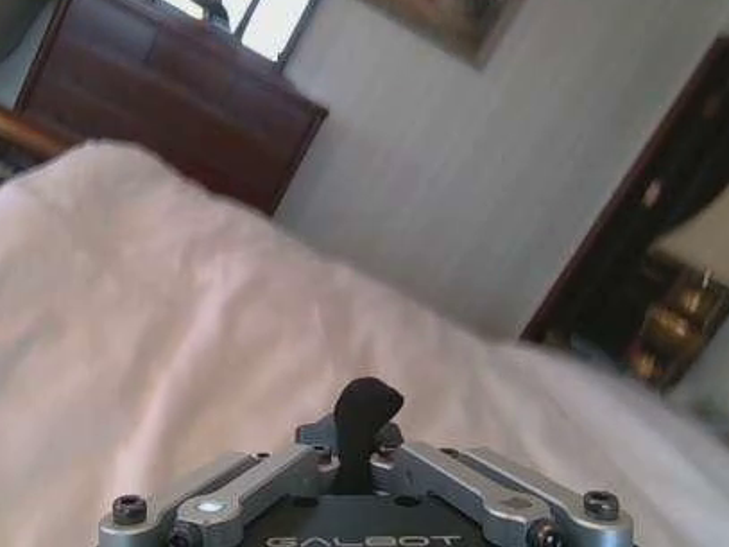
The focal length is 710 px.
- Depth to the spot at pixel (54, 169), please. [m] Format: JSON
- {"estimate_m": 1.04}
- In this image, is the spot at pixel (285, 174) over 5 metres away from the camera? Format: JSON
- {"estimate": false}
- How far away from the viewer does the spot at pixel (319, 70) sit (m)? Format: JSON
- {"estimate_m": 3.29}
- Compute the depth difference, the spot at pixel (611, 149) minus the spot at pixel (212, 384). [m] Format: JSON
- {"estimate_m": 2.94}
